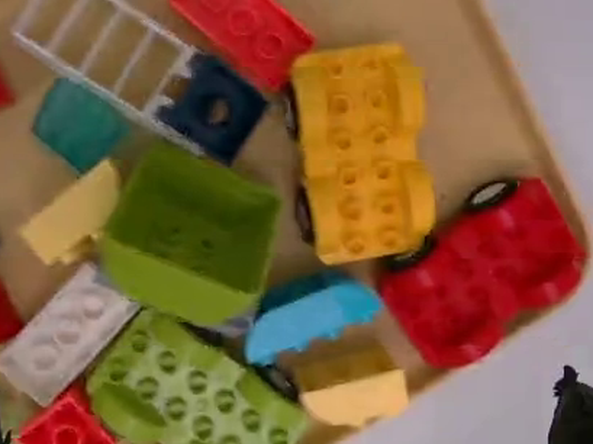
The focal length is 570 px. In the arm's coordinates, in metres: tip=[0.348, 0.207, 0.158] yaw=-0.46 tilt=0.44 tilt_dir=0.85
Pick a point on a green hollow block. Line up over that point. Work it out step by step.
Green hollow block: pixel (192, 228)
Spot straight below the gripper: (239, 292)
Error right in the image ≈ -0.018 m
Error up in the image ≈ 0.022 m
Image right, in the arm's axes = (cos(yaw), sin(yaw)) = (cos(-0.46), sin(-0.46)) = (0.896, -0.444)
Image up, in the arm's axes = (-sin(yaw), cos(yaw)) = (0.444, 0.896)
Move = error right × image right + error up × image up = -0.018 × (0.896, -0.444) + 0.022 × (0.444, 0.896) = (-0.006, 0.028) m
New position = tip + move = (0.348, 0.207) + (-0.006, 0.028) = (0.342, 0.235) m
Length of the move = √((-0.006)² + 0.028²) = 0.029 m
Lined up before moving (within 0.02 m)? 0.029 ≥ 0.02, so no
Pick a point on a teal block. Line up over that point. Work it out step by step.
Teal block: pixel (313, 312)
Spot straight below the gripper: (239, 292)
Error right in the image ≈ 0.035 m
Error up in the image ≈ -0.016 m
Image right, in the arm's axes = (cos(yaw), sin(yaw)) = (cos(-0.46), sin(-0.46)) = (0.896, -0.444)
Image up, in the arm's axes = (-sin(yaw), cos(yaw)) = (0.444, 0.896)
Move = error right × image right + error up × image up = 0.035 × (0.896, -0.444) + (-0.016) × (0.444, 0.896) = (0.024, -0.030) m
New position = tip + move = (0.348, 0.207) + (0.024, -0.030) = (0.372, 0.177) m
Length of the move = √(0.024² + (-0.030)²) = 0.038 m
Lined up before moving (within 0.02 m)? 0.038 ≥ 0.02, so no
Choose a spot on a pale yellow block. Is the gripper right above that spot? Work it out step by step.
Pale yellow block: pixel (353, 388)
Spot straight below the gripper: (239, 292)
Error right in the image ≈ 0.053 m
Error up in the image ≈ -0.052 m
Image right, in the arm's axes = (cos(yaw), sin(yaw)) = (cos(-0.46), sin(-0.46)) = (0.896, -0.444)
Image up, in the arm's axes = (-sin(yaw), cos(yaw)) = (0.444, 0.896)
Move = error right × image right + error up × image up = 0.053 × (0.896, -0.444) + (-0.052) × (0.444, 0.896) = (0.024, -0.070) m
New position = tip + move = (0.348, 0.207) + (0.024, -0.070) = (0.372, 0.137) m
Length of the move = √(0.024² + (-0.070)²) = 0.074 m
Lined up (within 0.02 m)? 0.074 ≥ 0.02, so no
